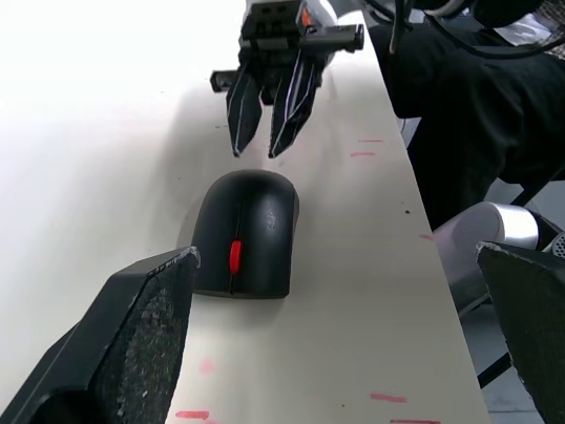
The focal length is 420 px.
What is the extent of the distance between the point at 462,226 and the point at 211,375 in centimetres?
39.5

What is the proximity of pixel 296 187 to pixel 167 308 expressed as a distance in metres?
0.230

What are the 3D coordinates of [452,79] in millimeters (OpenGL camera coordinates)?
(337, 264, -807)

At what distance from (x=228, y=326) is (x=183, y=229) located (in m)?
0.086

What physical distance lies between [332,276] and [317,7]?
17.4 centimetres

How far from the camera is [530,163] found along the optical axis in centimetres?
81.9

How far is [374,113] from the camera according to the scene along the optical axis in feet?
1.268

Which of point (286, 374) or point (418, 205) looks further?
point (418, 205)

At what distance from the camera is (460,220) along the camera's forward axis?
0.504 m

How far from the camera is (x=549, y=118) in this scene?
78.6cm

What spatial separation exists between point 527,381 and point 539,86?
2.886 ft

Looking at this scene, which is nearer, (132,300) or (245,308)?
(132,300)

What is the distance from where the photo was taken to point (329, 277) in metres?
0.243

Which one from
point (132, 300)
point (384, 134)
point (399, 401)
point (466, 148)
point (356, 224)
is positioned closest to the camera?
point (132, 300)

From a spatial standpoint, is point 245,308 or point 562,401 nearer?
point 562,401

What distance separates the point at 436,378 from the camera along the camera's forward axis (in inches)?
7.59

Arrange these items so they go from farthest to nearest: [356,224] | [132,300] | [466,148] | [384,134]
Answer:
1. [466,148]
2. [384,134]
3. [356,224]
4. [132,300]

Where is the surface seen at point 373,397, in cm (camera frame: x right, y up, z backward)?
(4.2, -8.6, -18.7)

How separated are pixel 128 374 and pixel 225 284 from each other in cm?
15.2

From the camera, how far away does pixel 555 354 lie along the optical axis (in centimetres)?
7.1

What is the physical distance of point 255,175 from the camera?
0.858 feet

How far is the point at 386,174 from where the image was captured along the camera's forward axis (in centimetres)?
31.6

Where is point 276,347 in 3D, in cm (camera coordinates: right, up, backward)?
(-0.3, -6.9, -21.0)
